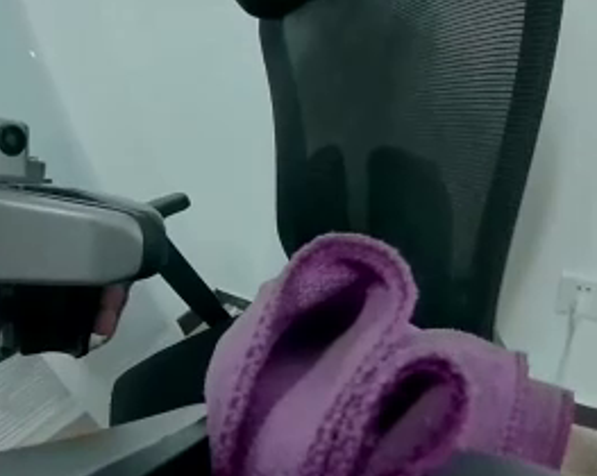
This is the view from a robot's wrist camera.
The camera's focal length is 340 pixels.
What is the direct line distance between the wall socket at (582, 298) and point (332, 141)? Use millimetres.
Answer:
~554 millimetres
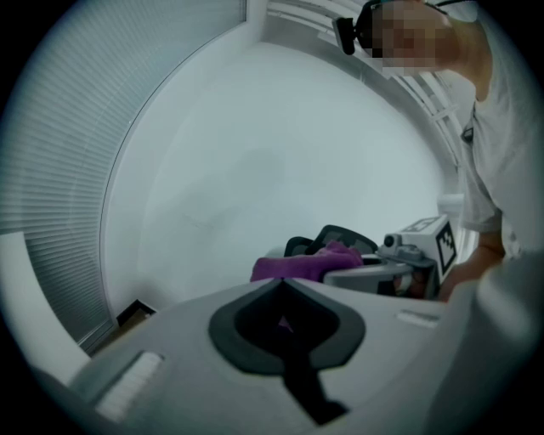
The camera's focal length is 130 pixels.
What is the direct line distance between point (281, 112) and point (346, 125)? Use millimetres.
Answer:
~547 millimetres
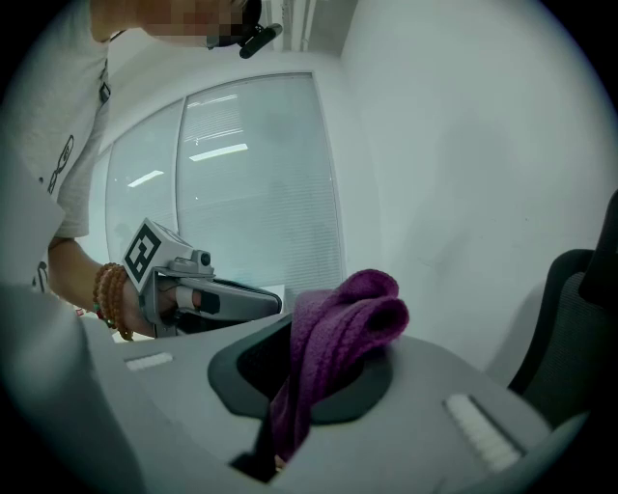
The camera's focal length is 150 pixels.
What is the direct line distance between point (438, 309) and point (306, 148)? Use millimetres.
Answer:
~1234 millimetres
